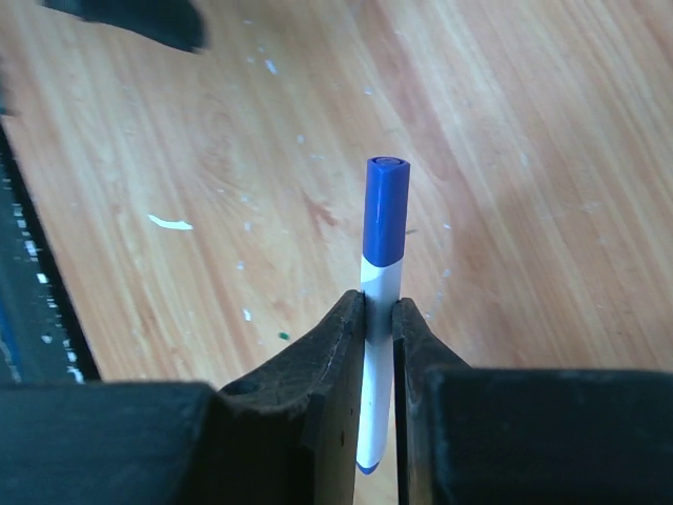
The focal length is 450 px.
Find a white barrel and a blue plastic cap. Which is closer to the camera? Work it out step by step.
White barrel: pixel (376, 400), depth ≈ 15.7 cm
Blue plastic cap: pixel (386, 210), depth ≈ 12.5 cm
Comparison: 12.5 < 15.7
Answer: blue plastic cap
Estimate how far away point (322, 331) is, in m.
0.108
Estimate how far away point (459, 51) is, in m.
0.180
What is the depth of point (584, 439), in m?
0.032
